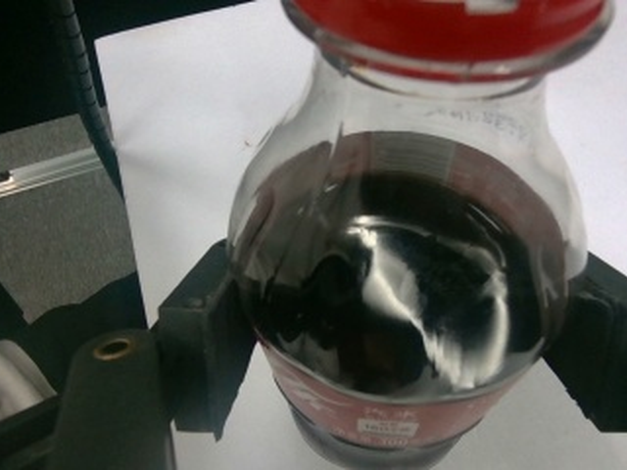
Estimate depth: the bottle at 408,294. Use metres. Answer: 0.063 metres
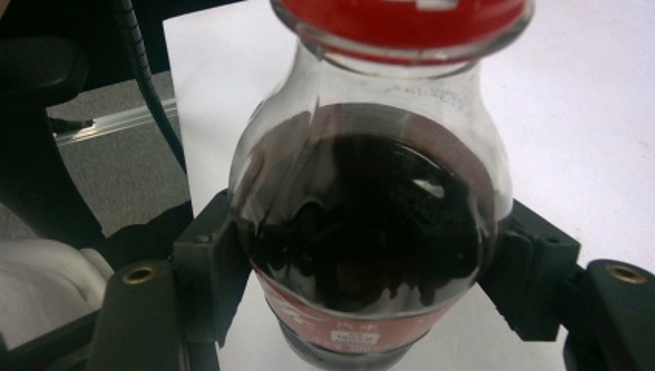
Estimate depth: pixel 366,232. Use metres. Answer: 0.066 metres
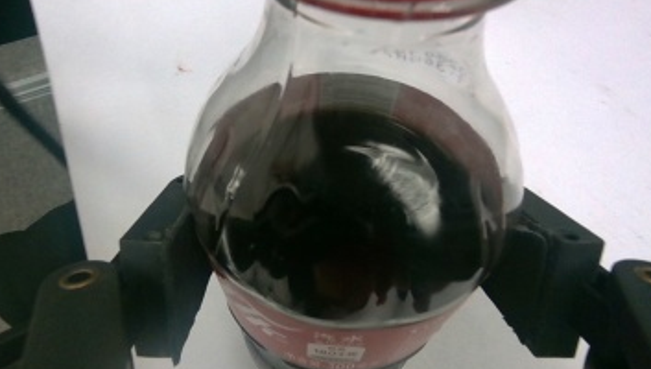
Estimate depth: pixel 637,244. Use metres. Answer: 0.202 metres
